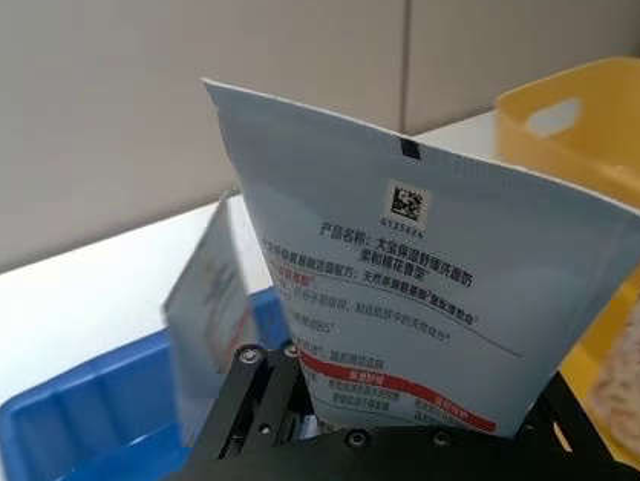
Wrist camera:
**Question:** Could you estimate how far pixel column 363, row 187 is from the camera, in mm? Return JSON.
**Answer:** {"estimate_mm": 98}

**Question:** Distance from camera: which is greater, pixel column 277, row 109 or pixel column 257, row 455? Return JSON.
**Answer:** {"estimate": "pixel column 257, row 455"}

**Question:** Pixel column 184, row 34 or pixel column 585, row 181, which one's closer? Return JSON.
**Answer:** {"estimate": "pixel column 585, row 181"}

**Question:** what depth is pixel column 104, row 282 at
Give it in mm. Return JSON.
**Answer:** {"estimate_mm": 473}

